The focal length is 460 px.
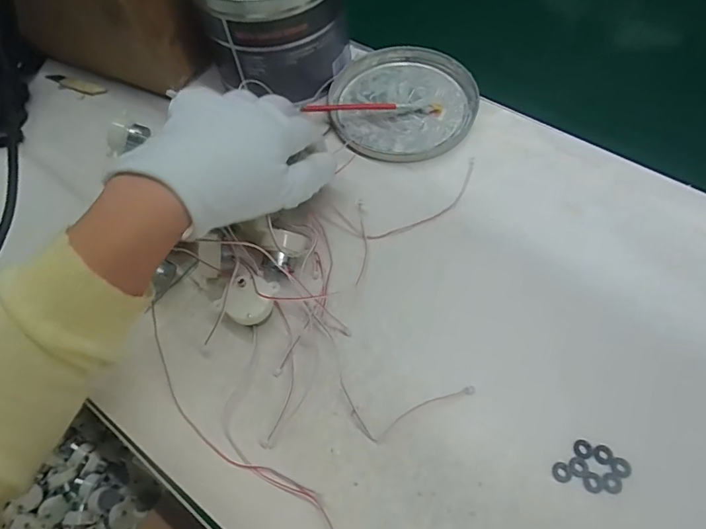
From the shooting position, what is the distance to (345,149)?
38.6 centimetres

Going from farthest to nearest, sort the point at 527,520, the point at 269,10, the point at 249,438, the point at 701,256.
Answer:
1. the point at 269,10
2. the point at 701,256
3. the point at 249,438
4. the point at 527,520

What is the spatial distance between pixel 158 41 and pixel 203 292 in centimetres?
22.8

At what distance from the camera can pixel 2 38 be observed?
1.479 ft

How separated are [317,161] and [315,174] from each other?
0.015m

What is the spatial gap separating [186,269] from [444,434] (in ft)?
0.719

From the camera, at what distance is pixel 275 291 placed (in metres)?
0.307

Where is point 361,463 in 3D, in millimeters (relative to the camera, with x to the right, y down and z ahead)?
(5, 118, 272)

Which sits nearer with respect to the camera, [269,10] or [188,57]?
[269,10]

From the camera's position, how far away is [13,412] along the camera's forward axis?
228 mm

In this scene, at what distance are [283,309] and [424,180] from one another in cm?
15.4

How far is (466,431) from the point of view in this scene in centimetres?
28.0

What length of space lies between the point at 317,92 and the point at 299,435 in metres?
0.297

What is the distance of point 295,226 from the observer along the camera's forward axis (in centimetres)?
34.5

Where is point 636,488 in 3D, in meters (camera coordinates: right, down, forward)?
(0.159, 0.126, 0.257)

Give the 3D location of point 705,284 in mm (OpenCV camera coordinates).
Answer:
(245, 14, 318)

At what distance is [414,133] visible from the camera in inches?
15.80

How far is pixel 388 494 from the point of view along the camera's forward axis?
0.861ft

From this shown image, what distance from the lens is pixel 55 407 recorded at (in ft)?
0.821

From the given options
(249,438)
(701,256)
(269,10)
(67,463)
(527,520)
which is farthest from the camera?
(67,463)

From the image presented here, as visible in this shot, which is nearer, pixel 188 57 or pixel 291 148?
pixel 291 148

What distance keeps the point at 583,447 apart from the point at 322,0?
14.49 inches
